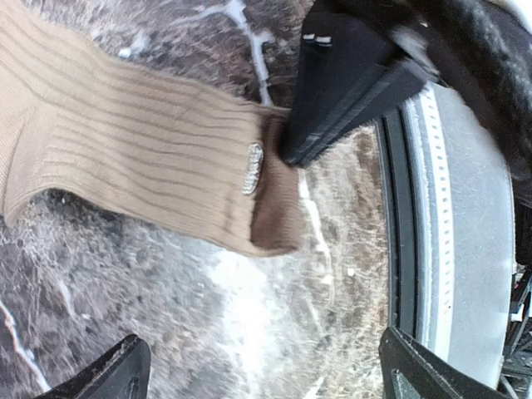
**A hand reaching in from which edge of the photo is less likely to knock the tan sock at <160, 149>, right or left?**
right

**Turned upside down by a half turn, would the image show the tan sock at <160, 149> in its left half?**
no

